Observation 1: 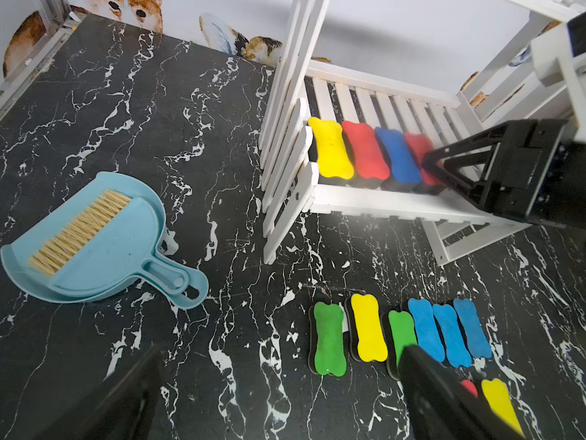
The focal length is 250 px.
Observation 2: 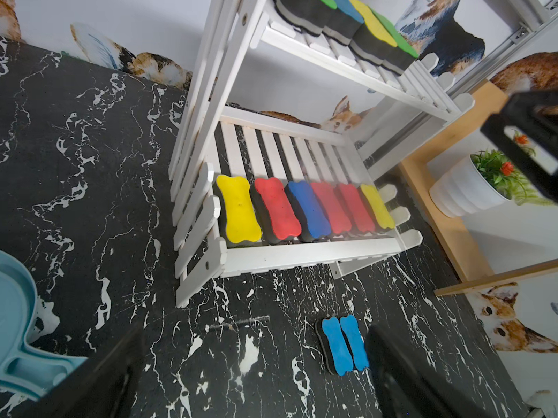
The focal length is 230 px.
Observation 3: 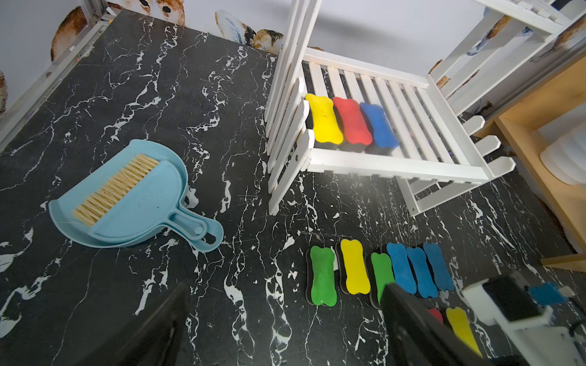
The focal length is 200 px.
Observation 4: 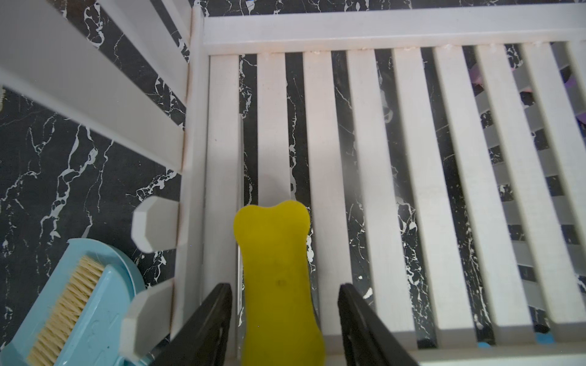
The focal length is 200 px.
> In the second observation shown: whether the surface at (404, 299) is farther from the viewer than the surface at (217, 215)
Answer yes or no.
Yes.
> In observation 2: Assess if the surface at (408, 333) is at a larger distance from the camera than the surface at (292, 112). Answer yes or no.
No.
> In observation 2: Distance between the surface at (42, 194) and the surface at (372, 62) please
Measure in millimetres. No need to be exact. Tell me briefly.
Roughly 398 mm.
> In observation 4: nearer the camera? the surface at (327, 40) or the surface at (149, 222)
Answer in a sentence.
The surface at (149, 222) is in front.
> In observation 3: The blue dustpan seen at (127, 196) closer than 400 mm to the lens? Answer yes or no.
Yes.
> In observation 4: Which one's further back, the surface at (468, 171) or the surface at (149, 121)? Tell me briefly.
Probably the surface at (468, 171).
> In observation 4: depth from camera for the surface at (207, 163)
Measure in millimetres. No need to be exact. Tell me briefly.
Approximately 126 mm.
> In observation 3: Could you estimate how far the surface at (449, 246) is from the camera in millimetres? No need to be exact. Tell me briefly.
Estimated at 394 mm.
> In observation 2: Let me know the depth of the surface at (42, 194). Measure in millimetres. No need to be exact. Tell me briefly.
266 mm from the camera.
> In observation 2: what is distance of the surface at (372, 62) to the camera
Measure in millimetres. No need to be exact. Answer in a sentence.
It's about 213 mm away.
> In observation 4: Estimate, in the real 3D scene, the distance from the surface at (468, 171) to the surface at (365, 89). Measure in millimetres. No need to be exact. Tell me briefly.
Roughly 76 mm in a straight line.
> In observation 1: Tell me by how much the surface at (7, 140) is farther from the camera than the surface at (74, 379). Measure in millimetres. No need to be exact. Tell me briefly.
78 mm farther.
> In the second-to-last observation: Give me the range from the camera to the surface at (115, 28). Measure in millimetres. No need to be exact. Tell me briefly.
Close to 425 mm.
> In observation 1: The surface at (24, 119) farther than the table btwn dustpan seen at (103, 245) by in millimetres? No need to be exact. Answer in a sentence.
The surface at (24, 119) is farther by 54 mm.
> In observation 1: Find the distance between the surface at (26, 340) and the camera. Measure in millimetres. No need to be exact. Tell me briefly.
221 mm or so.
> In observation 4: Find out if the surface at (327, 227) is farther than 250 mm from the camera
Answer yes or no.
No.
